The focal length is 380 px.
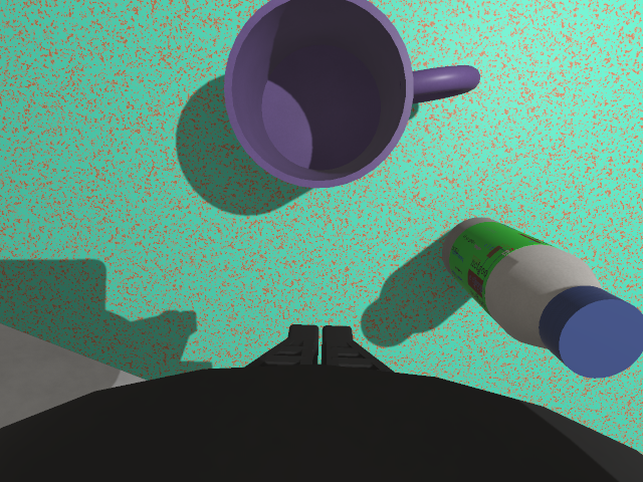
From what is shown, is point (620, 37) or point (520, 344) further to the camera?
point (520, 344)

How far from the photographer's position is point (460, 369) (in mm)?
263

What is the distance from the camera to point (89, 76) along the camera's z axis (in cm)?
22.0

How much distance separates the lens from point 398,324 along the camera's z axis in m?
0.26

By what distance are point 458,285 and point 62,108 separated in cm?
26.5

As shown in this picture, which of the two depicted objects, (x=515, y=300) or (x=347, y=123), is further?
(x=347, y=123)

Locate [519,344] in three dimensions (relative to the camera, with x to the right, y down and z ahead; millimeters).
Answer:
(134, 70, 258)

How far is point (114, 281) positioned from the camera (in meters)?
0.25

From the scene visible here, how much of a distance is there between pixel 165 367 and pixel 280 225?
0.428 ft

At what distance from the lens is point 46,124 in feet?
0.74

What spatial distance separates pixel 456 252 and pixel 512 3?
0.14 meters

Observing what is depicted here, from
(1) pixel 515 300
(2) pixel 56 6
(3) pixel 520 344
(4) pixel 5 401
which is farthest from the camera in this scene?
(4) pixel 5 401

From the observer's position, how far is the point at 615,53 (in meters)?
0.21

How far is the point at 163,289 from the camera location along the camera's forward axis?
0.825 feet

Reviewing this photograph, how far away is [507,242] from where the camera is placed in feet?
0.60

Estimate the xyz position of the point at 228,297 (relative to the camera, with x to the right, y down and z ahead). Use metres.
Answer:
(-0.061, 0.037, 0.252)

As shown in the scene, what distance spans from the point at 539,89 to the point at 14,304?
356 millimetres
